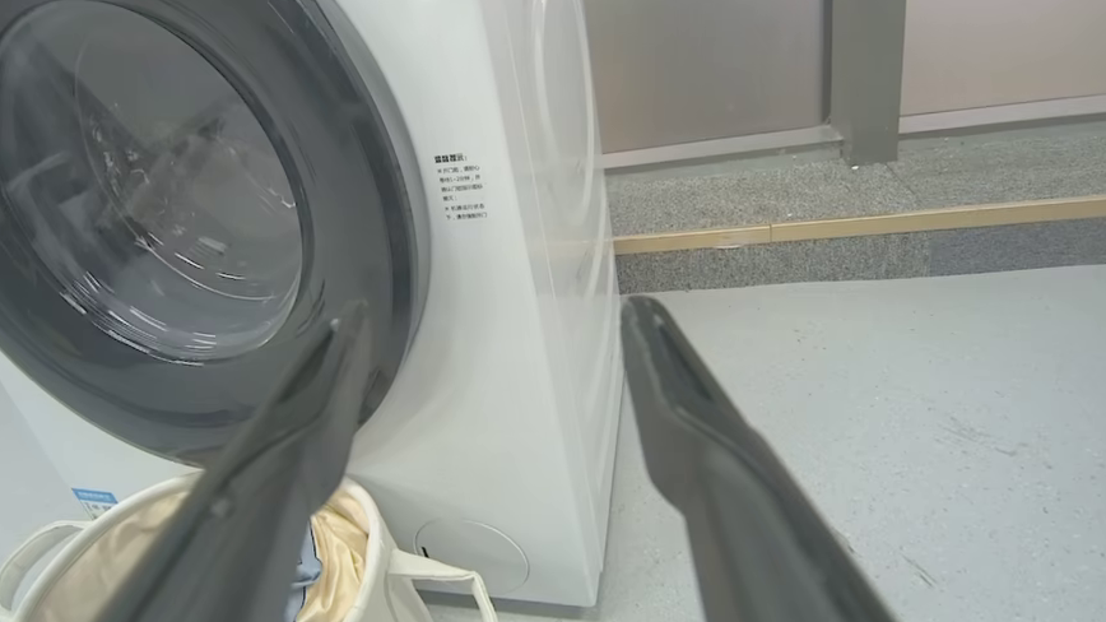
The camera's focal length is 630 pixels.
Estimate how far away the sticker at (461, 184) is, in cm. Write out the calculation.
Actual size ≈ 4.8 cm
Edge pixels: (456, 153), (467, 219)
Size in the image = sqrt((467 - 456)^2 + (219 - 153)^2) = 67 px
Depth = focal length * actual size / size in the image = 630 * 4.8 / 67 = 45.1 cm
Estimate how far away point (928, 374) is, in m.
0.859
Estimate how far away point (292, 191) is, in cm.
45.4
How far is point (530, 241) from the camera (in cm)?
45.8
